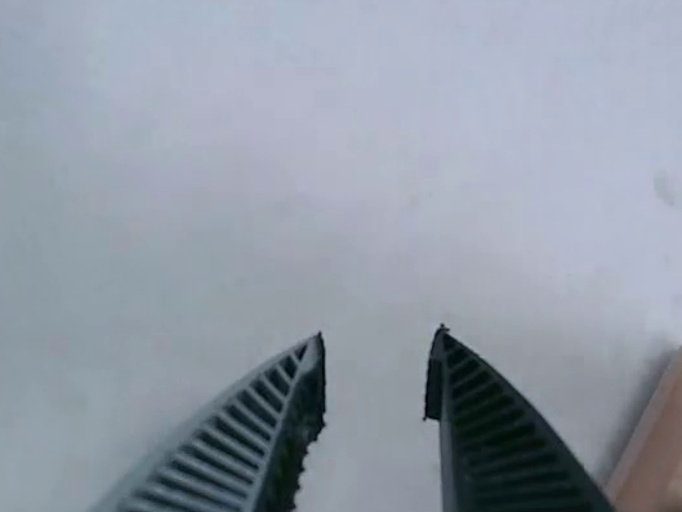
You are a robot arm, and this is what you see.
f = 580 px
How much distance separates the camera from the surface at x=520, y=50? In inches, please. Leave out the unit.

6.2

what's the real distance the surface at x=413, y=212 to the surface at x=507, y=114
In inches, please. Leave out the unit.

1.4

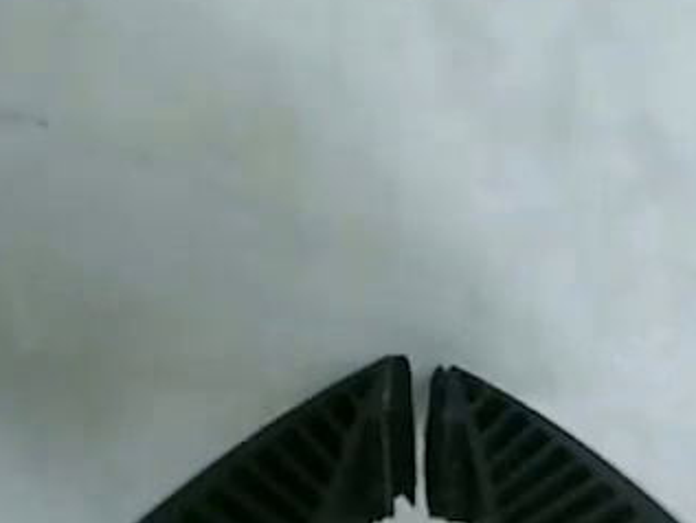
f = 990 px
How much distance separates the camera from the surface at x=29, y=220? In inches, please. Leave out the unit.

4.7

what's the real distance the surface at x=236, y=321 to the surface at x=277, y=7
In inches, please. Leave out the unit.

1.5

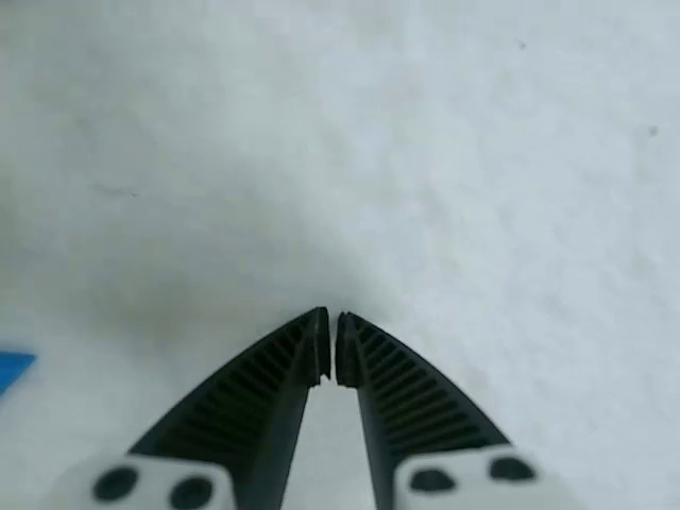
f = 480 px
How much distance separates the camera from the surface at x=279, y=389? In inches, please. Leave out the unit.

3.9

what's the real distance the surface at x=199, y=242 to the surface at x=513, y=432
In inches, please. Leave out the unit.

3.9

